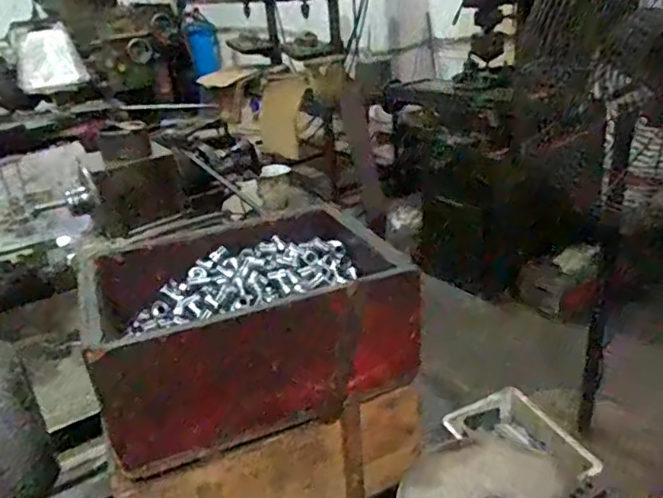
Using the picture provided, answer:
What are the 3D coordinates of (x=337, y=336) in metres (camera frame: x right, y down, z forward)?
(0.007, 0.096, 0.643)

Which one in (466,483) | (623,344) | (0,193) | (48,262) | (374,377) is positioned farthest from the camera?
(0,193)

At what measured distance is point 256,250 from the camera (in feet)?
2.56

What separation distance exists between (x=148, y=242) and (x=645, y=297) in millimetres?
2020

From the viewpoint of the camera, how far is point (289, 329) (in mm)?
623

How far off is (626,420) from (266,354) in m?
1.76

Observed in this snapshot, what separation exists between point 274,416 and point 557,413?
1522 mm

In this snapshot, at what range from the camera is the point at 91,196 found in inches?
49.69

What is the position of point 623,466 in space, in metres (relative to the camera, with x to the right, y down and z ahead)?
(0.946, 0.703, 1.903)

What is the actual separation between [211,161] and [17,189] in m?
1.63

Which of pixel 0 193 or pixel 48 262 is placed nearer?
pixel 48 262

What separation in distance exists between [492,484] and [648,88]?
94.7 centimetres

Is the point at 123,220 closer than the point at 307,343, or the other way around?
the point at 307,343

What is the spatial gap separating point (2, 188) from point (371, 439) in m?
2.40

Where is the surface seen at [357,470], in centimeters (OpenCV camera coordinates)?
(3.2, 27.6, 73.1)

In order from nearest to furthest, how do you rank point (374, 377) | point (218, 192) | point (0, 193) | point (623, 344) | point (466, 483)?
point (466, 483) < point (374, 377) < point (218, 192) < point (623, 344) < point (0, 193)

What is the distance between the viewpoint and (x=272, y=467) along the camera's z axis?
66.8cm

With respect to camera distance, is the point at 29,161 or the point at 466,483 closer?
the point at 466,483

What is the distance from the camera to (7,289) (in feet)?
3.86

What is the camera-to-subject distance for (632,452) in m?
1.94

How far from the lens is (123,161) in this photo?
1278mm

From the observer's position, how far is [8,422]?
1.979 ft

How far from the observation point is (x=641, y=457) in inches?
75.92
